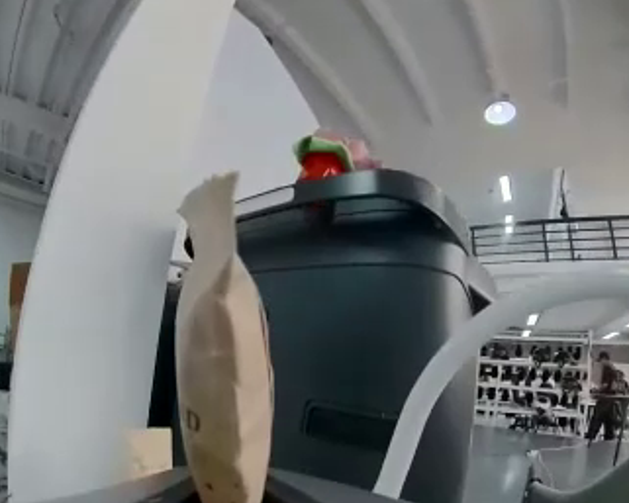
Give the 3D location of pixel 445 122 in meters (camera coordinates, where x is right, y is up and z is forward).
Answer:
(2.533, 2.493, 5.662)

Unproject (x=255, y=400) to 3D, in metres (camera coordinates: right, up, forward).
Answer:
(-0.014, -0.039, 0.069)

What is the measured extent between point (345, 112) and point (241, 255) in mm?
6265

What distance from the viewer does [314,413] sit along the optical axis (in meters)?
0.351

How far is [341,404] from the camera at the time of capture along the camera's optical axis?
34.5cm

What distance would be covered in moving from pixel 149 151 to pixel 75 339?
0.389 metres

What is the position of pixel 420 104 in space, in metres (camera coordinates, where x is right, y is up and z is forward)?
(2.032, 2.774, 5.580)

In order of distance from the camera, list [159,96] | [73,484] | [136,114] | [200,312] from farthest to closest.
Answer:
[159,96] > [136,114] > [73,484] > [200,312]

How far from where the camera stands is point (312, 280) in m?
0.432

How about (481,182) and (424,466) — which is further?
(481,182)

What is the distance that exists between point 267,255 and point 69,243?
33.0 cm

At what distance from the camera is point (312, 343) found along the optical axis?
393 millimetres

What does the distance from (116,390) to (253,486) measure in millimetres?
487

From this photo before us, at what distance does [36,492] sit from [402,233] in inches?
27.17

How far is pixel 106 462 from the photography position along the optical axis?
33.8 cm

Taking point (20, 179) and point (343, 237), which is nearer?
point (343, 237)

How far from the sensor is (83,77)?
5.882 feet

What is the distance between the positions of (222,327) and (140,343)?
0.500 metres

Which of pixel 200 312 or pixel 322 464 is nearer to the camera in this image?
pixel 200 312

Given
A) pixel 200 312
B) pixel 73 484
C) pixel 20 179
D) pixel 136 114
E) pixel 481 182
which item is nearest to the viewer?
pixel 200 312

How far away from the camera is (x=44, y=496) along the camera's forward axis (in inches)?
9.13

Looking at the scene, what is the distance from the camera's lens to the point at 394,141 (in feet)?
20.705

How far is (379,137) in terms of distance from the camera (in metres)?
6.475
